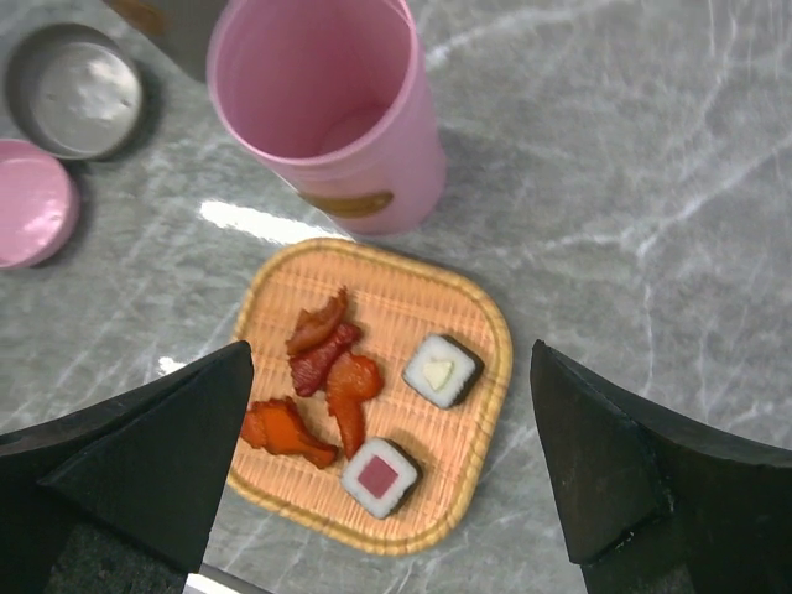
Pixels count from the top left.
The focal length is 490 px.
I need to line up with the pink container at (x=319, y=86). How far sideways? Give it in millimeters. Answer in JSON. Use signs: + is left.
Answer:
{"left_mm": 54}
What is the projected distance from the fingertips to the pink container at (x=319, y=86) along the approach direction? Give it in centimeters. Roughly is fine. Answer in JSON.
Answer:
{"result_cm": 23}
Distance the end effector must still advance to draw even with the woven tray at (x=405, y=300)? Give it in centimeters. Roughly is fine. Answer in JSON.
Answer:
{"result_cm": 14}
